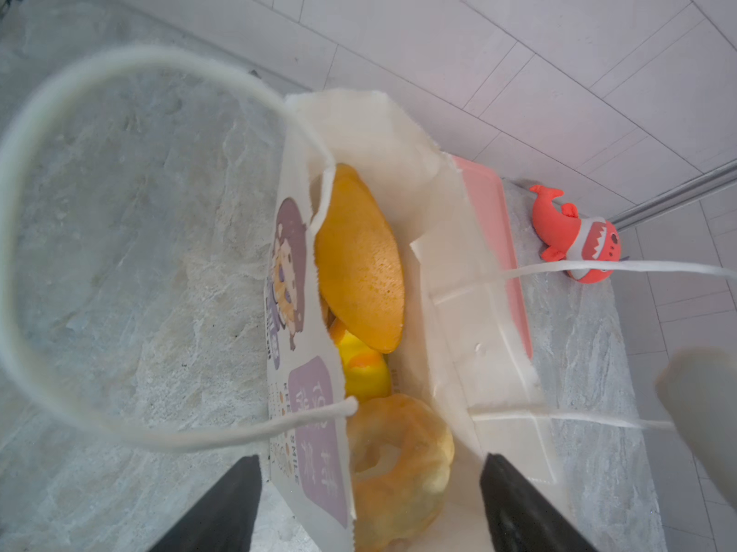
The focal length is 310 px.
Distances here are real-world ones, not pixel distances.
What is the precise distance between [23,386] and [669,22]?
34.25 inches

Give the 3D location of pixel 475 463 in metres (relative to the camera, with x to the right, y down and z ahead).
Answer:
(0.070, 0.115, 0.196)

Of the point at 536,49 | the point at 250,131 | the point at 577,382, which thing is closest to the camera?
the point at 250,131

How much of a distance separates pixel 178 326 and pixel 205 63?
339mm

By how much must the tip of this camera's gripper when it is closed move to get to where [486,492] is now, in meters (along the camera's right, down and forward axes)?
(0.033, 0.004, -0.006)

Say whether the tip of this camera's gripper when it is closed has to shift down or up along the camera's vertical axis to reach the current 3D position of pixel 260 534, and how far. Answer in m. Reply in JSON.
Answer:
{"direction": "down", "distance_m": 0.195}

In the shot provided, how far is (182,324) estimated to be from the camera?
1.115 ft

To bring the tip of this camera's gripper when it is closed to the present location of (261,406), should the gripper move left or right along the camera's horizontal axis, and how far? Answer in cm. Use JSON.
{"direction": "left", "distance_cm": 12.1}

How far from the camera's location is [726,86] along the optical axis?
0.513m

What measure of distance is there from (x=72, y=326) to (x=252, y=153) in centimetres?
27.4

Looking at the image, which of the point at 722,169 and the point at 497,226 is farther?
the point at 722,169

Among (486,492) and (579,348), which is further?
(579,348)

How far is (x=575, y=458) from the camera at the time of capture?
522mm

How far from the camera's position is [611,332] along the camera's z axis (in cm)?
67.5

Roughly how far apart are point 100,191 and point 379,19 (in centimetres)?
44.0

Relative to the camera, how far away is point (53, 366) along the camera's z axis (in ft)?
0.944

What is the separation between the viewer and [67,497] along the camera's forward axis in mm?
265

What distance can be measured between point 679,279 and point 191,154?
1018 mm

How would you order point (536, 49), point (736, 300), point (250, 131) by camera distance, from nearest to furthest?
point (250, 131) < point (536, 49) < point (736, 300)

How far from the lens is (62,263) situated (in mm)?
314

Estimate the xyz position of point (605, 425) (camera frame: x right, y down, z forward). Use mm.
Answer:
(463, 273, 580)

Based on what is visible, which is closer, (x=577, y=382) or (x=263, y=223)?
(x=263, y=223)

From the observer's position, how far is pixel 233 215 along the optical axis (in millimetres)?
400

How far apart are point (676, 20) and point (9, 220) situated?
849mm

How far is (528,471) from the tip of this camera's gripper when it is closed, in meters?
0.130

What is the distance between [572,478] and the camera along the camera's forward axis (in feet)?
1.666

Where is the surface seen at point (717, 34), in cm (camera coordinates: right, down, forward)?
(51.1, -32.9, 45.3)
